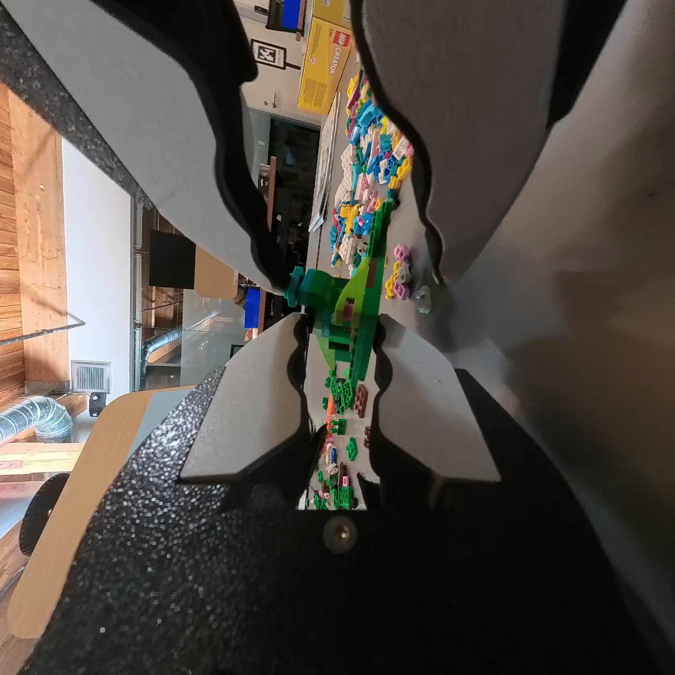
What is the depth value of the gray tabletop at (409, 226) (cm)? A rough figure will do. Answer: About 19cm.
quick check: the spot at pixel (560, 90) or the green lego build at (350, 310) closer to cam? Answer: The spot at pixel (560, 90).
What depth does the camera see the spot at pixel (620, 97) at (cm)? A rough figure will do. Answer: About 8cm.
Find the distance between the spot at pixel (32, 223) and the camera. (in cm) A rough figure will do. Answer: About 306cm.
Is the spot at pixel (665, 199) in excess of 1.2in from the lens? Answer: Yes.
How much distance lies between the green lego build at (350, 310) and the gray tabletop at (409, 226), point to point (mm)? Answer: About 110mm.
